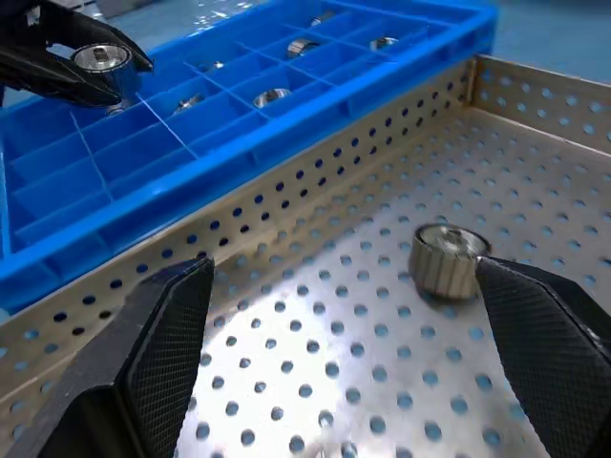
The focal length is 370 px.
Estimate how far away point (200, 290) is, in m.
0.087
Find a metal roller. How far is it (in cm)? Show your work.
Position in the image: (446, 250)
Edges: (435, 294), (456, 226)
Span in pixels = sqrt((456 - 435)**2 + (294 - 226)**2) = 71 px
True span ~ 3.3 cm
Depth = focal length * true span / span in pixels = 370 * 3.3 / 71 = 17.2 cm
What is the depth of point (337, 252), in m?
0.211
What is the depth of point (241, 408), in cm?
16.0
